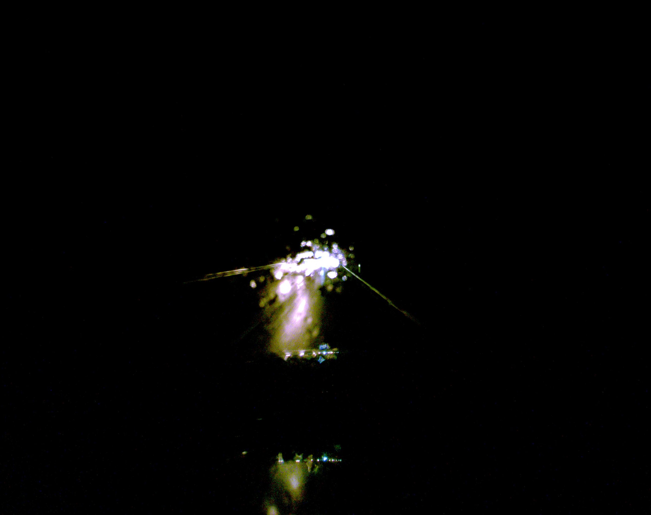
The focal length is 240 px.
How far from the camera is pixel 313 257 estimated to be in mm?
49920

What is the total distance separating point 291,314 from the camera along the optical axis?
21.3 feet

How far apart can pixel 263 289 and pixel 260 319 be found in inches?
219

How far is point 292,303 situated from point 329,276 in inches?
437

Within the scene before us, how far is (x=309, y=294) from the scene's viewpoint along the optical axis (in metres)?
9.79

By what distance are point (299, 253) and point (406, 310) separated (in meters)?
16.5

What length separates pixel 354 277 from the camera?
18154 mm

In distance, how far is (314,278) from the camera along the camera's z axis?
16774mm

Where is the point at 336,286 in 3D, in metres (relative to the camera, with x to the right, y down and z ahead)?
(0.32, 1.53, 12.36)

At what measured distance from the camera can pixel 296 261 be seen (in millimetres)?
22330

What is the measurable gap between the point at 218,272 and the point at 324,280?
631 centimetres

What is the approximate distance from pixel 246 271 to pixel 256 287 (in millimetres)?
6127

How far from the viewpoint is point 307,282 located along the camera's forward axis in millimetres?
14609

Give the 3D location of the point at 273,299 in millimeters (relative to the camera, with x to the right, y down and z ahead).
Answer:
(-1990, 1515, 8612)

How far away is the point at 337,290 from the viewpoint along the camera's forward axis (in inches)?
436

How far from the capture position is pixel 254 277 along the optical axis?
64.8 feet

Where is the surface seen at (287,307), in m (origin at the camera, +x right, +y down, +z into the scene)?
(-1.27, 1.52, 7.31)
